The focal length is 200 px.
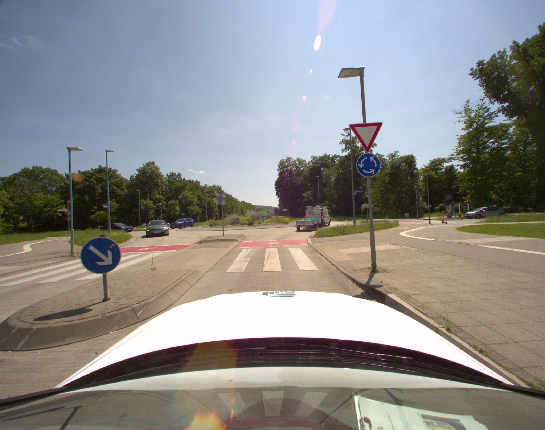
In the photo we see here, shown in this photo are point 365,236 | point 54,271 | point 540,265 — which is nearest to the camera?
point 540,265

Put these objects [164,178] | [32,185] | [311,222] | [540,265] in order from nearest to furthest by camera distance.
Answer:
[540,265] → [311,222] → [32,185] → [164,178]

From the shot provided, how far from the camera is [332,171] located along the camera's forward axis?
57.7 meters

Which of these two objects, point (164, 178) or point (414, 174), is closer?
point (414, 174)

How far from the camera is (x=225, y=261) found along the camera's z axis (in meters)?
6.72

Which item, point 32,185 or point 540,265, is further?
point 32,185

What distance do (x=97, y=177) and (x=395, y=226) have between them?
225 ft

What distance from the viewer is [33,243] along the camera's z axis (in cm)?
1753

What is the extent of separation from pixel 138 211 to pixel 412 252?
198 feet

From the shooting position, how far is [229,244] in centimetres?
1047

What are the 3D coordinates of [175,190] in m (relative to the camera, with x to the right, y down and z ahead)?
(-30.81, -6.94, 62.17)

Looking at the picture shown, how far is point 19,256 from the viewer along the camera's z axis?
9.96 m

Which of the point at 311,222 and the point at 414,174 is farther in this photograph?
the point at 414,174

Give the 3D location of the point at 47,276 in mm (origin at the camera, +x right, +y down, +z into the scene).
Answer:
(-6895, 1861, 6142)

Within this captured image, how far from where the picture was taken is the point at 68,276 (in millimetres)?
5911

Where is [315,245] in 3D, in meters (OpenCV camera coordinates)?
(1.84, 1.45, 9.55)

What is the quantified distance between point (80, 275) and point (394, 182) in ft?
149

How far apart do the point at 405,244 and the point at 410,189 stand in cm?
3890

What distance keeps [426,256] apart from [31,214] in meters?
65.2

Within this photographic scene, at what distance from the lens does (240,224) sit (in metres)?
24.2

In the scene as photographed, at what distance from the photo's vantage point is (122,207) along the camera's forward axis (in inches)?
2222

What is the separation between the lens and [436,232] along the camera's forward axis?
1111 centimetres

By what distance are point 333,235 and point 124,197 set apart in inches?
2560
